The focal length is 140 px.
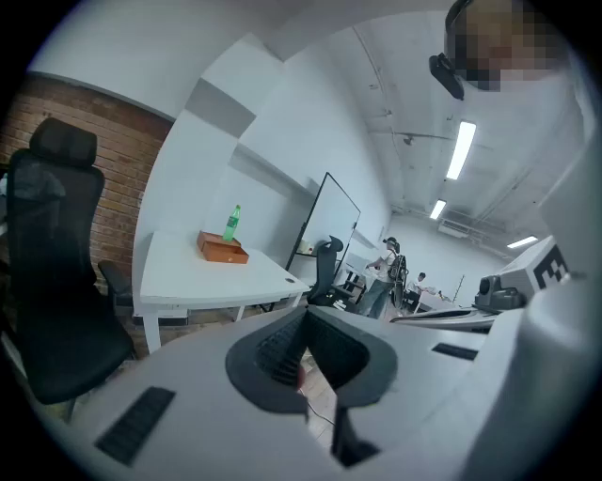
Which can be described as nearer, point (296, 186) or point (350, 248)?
point (296, 186)

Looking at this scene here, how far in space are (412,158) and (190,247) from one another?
3498 mm

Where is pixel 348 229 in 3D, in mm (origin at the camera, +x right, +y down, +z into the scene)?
(723, -149, 2145)

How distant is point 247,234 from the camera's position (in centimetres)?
128.4

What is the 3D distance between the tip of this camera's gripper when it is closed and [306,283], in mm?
2287

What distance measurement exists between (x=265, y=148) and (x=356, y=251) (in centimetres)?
299.4

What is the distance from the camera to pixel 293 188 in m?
1.48

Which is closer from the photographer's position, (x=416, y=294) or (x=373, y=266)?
(x=373, y=266)

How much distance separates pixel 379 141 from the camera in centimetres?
213.5

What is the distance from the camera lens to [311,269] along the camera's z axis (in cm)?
227.0

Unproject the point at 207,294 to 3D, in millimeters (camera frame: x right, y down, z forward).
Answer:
(-308, 181, 397)

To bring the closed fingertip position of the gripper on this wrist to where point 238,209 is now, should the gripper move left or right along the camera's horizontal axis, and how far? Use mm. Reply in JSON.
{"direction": "left", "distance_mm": 402}

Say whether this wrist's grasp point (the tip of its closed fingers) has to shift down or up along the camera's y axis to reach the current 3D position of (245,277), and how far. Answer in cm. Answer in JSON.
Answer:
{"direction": "down", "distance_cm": 13.0}

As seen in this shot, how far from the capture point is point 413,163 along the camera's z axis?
2245 millimetres

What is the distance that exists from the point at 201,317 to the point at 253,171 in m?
1.36

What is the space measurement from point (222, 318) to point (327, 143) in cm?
212.9

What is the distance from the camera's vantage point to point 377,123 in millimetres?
1708

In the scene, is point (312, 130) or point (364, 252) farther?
point (364, 252)

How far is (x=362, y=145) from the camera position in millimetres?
1989

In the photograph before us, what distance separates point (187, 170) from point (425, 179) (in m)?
4.02

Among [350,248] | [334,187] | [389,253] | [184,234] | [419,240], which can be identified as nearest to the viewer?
[184,234]

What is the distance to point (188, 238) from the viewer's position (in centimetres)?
75.8

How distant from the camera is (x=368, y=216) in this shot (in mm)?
3030

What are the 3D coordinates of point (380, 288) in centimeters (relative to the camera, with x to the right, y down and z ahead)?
(132.5, 84.0, 215.2)

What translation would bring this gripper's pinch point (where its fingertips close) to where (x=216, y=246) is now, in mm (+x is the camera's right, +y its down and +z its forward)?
(-494, -11, 633)

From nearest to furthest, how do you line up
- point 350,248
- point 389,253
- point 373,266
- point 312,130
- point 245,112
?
point 245,112 → point 312,130 → point 389,253 → point 373,266 → point 350,248

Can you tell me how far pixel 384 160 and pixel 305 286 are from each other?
320.8 centimetres
